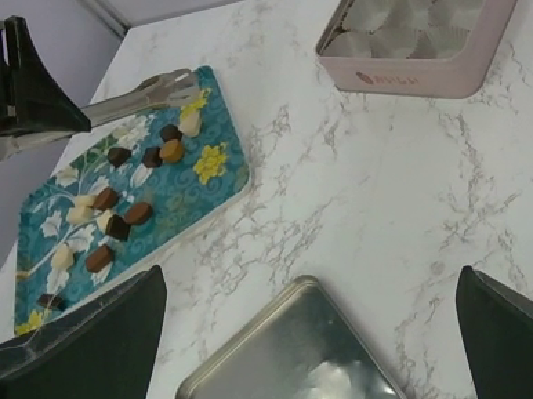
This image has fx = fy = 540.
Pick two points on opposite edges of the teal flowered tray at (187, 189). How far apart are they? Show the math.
Real size ≈ 37.5 cm
Opposite edges: (17, 277), (231, 122)
Size in pixels = √((231 - 17)² + (277 - 122)²) = 264 px
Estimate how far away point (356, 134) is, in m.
0.591
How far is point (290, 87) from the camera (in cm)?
68.4
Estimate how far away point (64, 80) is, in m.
0.956
